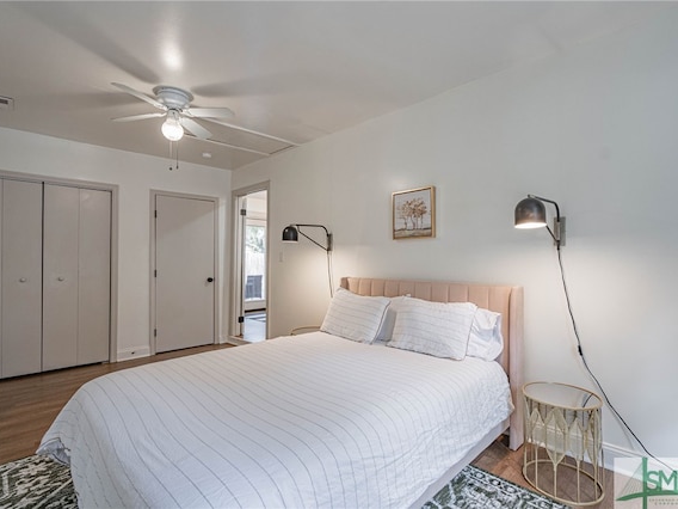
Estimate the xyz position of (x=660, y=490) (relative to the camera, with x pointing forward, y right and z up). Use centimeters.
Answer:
(182, 168, -123)

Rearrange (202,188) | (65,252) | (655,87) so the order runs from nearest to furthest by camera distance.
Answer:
(655,87)
(65,252)
(202,188)

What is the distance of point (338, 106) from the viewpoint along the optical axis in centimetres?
315

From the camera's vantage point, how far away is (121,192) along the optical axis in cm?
449

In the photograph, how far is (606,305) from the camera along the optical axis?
2061 mm

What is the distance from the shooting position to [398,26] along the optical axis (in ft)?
6.72

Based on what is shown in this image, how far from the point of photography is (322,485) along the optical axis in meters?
1.18

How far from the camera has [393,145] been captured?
127 inches

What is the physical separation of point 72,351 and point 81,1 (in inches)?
147

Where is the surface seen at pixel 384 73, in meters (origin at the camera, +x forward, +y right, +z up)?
(2.56, 0.33, 1.28)

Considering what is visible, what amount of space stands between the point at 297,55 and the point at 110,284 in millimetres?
3641

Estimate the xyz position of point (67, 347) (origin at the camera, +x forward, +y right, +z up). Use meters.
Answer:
(4.21, -3.03, -1.04)

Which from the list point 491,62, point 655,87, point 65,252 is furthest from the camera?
point 65,252

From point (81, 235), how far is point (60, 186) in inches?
22.4

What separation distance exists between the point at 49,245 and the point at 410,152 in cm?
398

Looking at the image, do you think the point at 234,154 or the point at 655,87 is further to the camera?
the point at 234,154

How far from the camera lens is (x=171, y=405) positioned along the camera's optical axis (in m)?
1.60

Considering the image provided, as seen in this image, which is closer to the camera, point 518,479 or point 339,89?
point 518,479

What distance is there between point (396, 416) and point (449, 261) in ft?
5.09

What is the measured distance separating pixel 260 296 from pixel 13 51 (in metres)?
6.52

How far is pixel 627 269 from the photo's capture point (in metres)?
1.99

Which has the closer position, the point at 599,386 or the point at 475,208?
the point at 599,386

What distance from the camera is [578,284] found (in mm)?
2163
